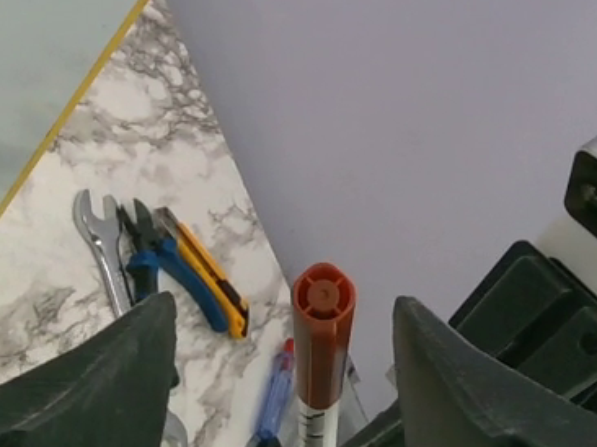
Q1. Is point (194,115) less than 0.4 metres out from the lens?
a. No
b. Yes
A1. a. No

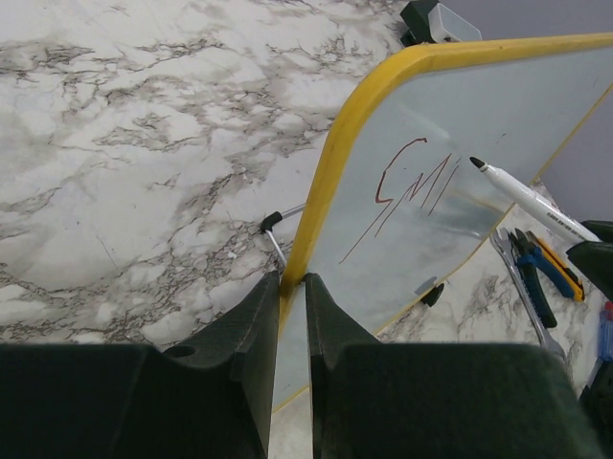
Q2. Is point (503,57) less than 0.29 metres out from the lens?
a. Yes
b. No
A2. a. Yes

